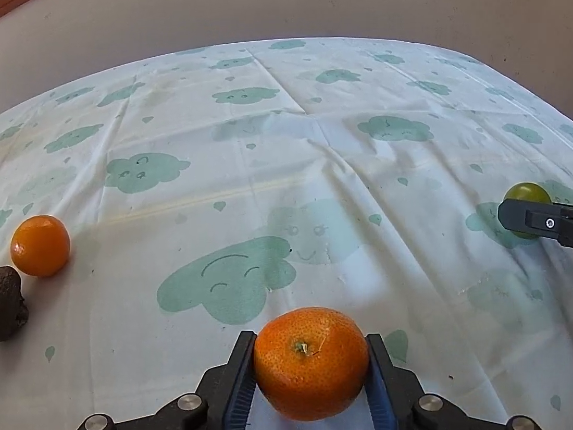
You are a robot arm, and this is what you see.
the small orange at (311, 354)_width: 3.6 cm
the small orange at (311, 354) z distance from camera: 9.3 cm
